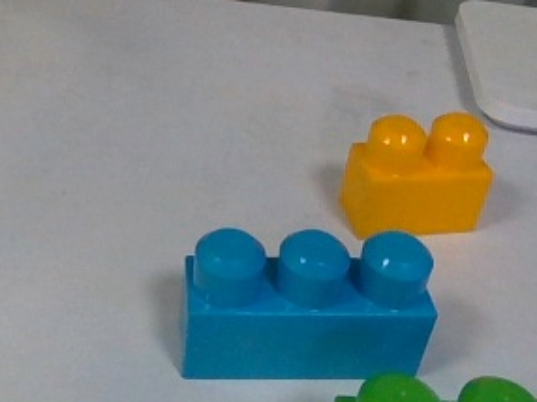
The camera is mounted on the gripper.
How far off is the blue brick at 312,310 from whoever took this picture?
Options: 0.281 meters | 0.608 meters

0.281 meters

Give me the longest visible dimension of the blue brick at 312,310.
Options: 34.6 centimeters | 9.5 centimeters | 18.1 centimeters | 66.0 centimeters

9.5 centimeters

